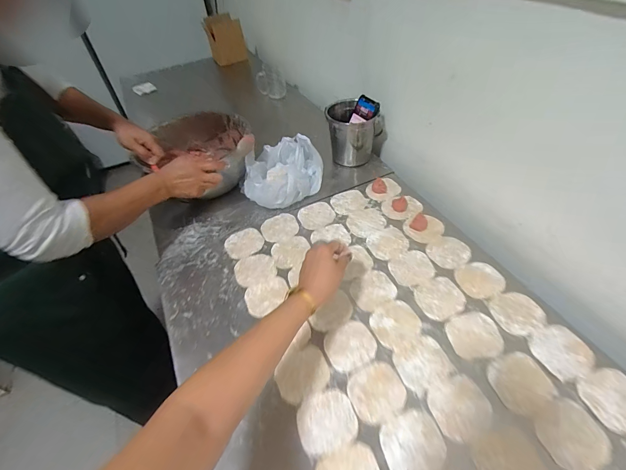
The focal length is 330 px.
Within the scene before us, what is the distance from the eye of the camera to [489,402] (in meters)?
0.48

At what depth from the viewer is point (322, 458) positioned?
0.45 m

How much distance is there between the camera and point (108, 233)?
59.4 centimetres

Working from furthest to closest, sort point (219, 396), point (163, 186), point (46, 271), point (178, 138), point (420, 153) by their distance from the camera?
point (178, 138) → point (420, 153) → point (163, 186) → point (46, 271) → point (219, 396)

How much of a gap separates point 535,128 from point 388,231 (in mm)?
320

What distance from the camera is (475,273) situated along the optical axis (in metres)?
0.63

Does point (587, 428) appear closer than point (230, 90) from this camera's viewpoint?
Yes

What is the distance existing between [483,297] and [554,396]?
172 mm

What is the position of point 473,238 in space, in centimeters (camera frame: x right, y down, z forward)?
(33.4, 0.7, 69.6)

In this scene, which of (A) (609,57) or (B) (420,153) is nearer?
(A) (609,57)

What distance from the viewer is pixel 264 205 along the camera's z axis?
0.77 m

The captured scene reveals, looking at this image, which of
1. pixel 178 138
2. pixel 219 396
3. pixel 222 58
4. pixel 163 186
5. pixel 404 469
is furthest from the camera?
pixel 222 58

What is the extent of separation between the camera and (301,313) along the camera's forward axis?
42.9 centimetres

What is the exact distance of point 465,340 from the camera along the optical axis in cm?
54.5

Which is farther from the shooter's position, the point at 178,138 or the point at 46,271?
the point at 178,138

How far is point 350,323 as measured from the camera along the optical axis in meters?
0.58

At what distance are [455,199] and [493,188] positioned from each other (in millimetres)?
82

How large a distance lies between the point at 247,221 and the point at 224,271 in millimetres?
149

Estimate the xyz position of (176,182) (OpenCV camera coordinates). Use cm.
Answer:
(-28.3, -10.9, 69.2)

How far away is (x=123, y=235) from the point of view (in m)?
0.79

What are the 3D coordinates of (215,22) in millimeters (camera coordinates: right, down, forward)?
(-398, -868, 1369)

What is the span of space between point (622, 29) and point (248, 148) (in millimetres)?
651

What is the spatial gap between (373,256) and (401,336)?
178mm
